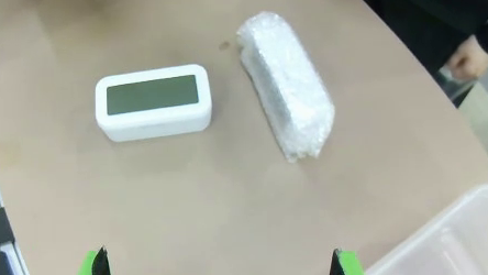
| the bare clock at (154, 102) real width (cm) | 7 |
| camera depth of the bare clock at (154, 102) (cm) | 42 |
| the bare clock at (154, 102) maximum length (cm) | 12 |
